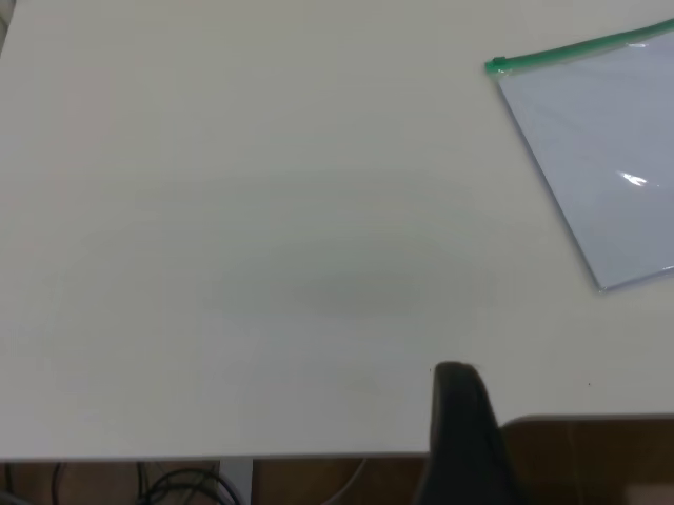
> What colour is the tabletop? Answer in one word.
White
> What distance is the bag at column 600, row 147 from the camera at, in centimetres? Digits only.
55.4
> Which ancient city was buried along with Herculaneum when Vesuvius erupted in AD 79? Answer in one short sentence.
Pompeii was buried along with Herculaneum.
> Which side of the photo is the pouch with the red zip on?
The pouch is on the right, but its zip is green, not red.
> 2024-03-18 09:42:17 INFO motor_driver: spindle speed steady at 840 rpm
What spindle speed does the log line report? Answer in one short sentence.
The log line reports a spindle speed of 840 rpm.
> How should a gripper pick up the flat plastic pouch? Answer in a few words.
Pinch it gently by an edge
